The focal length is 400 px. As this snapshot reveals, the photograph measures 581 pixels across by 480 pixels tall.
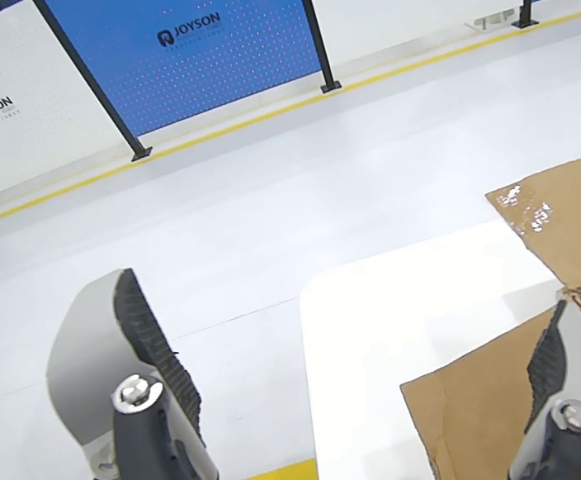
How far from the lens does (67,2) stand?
2475mm

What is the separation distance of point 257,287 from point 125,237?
97.5cm

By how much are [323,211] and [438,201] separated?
1.664 feet

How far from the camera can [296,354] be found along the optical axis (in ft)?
4.25

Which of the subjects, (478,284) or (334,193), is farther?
(334,193)

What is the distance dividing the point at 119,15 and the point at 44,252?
1.43 m

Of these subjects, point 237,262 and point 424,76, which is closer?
point 237,262

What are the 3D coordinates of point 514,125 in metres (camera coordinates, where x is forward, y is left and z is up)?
(1.818, -1.068, 0.560)

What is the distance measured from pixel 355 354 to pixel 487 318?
0.482 feet

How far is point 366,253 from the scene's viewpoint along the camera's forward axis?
151.4 centimetres

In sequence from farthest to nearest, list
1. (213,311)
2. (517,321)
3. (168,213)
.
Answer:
(168,213)
(213,311)
(517,321)

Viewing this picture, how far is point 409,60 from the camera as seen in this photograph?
2776mm

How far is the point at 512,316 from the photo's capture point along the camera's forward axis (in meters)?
0.38

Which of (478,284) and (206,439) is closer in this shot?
(478,284)

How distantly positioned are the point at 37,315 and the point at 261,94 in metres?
1.89

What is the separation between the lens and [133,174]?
279.8 cm

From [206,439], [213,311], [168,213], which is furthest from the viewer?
[168,213]

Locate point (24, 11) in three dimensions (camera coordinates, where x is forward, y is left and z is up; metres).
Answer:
(2.488, 1.501, 1.289)

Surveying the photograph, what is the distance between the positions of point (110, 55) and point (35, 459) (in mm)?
2272

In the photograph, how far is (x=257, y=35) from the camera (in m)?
2.62

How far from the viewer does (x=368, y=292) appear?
1.561 feet

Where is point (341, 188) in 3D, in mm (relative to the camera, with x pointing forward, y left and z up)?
(1887, -240, 240)

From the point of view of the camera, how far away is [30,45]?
258.7 centimetres
